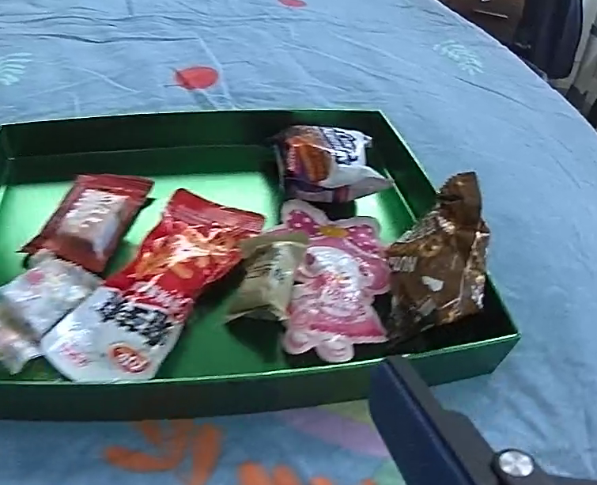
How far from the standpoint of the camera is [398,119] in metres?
0.421

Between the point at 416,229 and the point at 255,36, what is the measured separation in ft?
1.178

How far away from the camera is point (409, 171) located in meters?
0.339

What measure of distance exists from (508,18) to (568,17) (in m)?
0.287

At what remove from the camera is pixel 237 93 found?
418 mm

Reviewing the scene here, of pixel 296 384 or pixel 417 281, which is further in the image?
pixel 417 281

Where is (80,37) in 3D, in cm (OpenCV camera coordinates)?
(-24.4, -24.1, 48.8)

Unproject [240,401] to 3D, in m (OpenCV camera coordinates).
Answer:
(-0.023, 0.070, 0.205)

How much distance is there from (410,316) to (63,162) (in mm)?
261

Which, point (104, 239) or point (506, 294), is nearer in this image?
point (104, 239)

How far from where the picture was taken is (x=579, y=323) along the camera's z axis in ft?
0.894

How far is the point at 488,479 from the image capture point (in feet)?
0.241

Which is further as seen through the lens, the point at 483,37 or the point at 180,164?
the point at 483,37

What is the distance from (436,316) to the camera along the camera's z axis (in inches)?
9.36

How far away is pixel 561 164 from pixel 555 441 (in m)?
0.286

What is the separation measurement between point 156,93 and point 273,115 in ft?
0.401

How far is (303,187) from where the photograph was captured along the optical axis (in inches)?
11.89

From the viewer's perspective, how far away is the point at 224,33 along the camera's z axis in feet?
1.742

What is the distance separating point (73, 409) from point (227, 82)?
334 mm

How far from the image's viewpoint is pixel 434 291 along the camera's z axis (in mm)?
238

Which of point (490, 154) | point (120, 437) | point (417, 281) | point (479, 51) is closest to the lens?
point (120, 437)

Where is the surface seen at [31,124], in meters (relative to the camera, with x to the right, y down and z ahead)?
(-0.191, -0.087, 0.308)

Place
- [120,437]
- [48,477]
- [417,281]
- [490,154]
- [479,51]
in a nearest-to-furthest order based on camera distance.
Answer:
[48,477], [120,437], [417,281], [490,154], [479,51]
